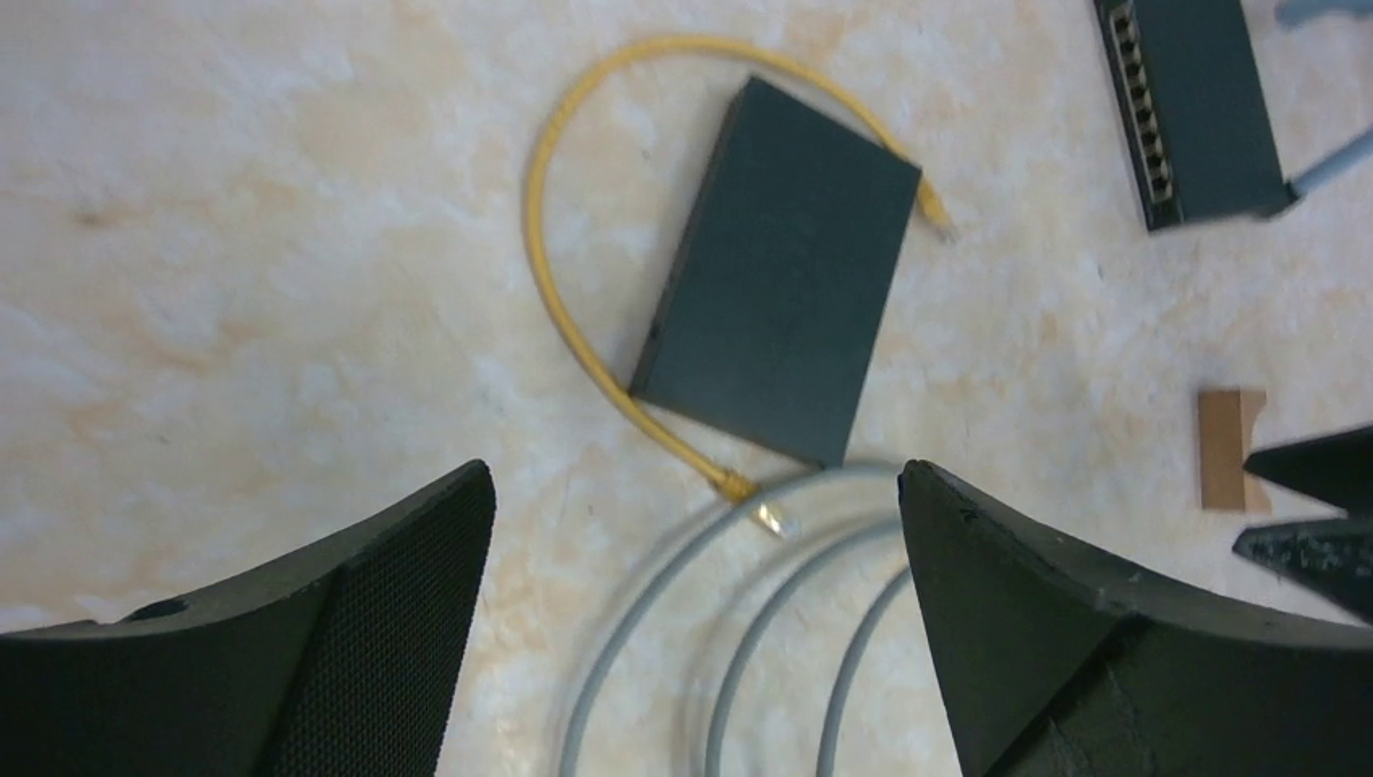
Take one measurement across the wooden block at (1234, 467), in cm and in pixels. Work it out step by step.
Physical span ~ 7.3 cm
Endpoints: (1231, 389), (1236, 511)
Apparent span = sqrt((1236 - 1231)**2 + (511 - 389)**2) = 122 px
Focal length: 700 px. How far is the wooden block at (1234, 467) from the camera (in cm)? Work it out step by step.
Distance from the camera = focal length * physical span / apparent span = 700 * 7.3 / 122 = 41.9 cm
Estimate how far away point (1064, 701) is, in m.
0.08
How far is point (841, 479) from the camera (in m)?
0.34
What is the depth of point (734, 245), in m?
0.31
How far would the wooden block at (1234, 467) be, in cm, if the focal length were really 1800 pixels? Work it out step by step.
Distance from the camera = focal length * physical span / apparent span = 1800 * 7.3 / 122 = 107.7 cm
